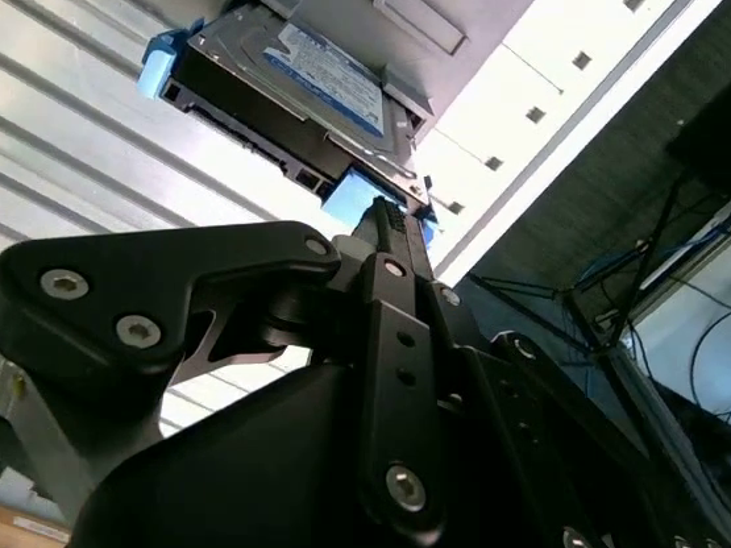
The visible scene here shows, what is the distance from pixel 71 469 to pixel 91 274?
2.9 centimetres

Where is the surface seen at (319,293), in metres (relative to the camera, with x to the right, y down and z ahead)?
(-0.010, 0.004, 0.114)

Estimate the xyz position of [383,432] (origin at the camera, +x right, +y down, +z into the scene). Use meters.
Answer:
(0.003, 0.022, 0.074)

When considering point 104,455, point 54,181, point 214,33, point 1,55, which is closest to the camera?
point 104,455

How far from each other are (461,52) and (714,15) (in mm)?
1040

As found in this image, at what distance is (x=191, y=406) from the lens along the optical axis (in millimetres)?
471

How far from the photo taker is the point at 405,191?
0.624ft

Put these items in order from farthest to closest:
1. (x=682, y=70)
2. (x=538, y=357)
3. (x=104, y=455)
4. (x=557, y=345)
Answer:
(x=557, y=345) > (x=682, y=70) > (x=538, y=357) > (x=104, y=455)

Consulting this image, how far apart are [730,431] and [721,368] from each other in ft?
0.813

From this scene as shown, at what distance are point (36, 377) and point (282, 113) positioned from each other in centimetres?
12.5

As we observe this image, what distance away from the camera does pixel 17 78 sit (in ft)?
1.031

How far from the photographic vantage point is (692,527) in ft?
0.296

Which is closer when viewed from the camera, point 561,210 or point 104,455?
point 104,455

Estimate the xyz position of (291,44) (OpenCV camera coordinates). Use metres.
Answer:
(-0.034, -0.105, 0.234)

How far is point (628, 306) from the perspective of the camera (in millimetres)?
1101

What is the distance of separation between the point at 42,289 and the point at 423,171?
0.981ft

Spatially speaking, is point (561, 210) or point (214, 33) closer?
point (214, 33)

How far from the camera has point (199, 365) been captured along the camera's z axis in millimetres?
102

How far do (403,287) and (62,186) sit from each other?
32.5cm

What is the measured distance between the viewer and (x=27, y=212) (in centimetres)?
36.3

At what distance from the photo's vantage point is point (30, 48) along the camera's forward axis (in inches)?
12.00

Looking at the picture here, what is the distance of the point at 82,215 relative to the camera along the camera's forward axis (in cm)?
36.5

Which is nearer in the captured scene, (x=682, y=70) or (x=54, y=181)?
(x=54, y=181)
